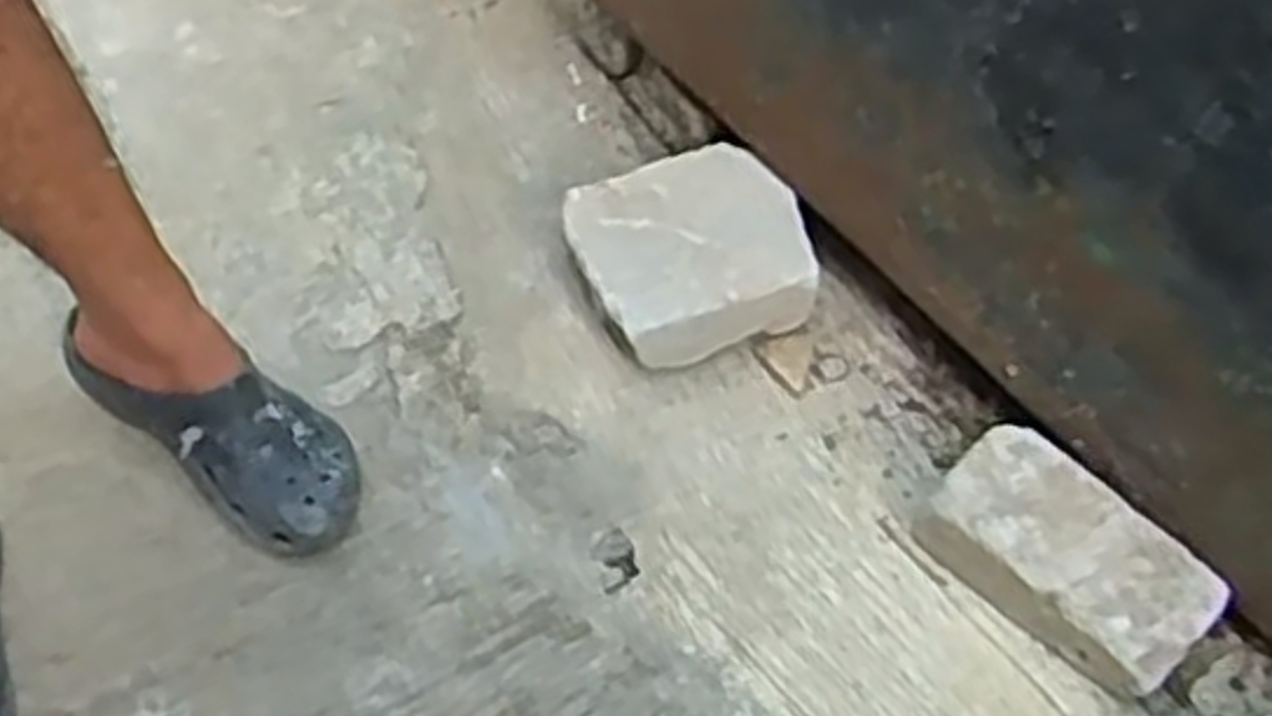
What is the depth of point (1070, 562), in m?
1.026
